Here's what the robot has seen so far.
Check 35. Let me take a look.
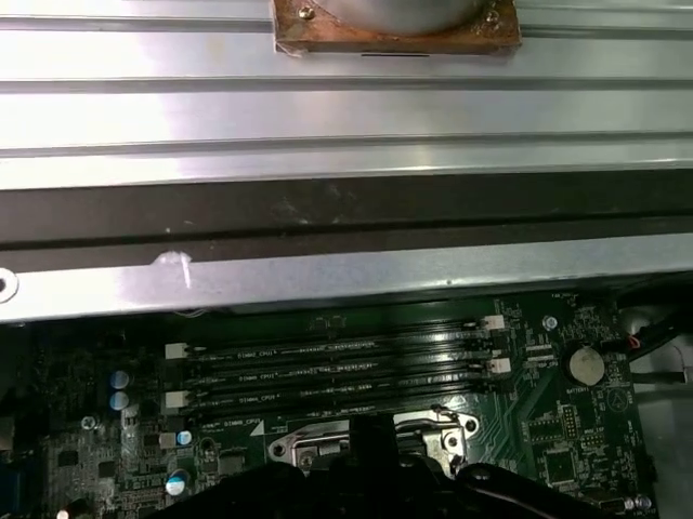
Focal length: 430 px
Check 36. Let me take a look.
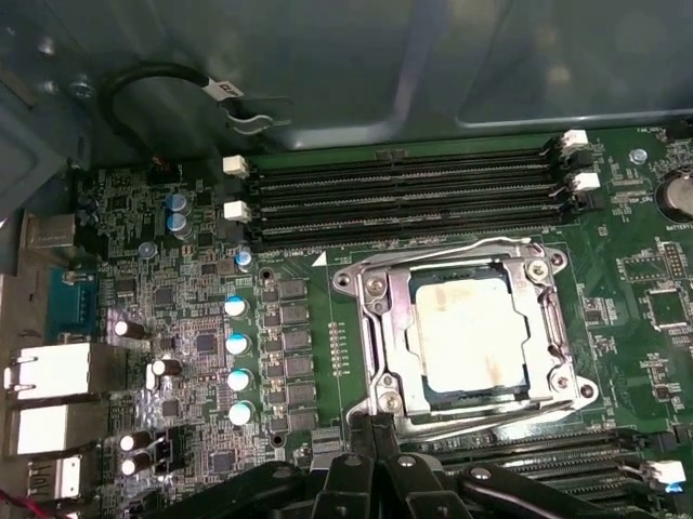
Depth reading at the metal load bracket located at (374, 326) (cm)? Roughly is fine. 18
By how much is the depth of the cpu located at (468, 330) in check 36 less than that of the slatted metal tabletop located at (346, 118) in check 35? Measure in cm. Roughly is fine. 9
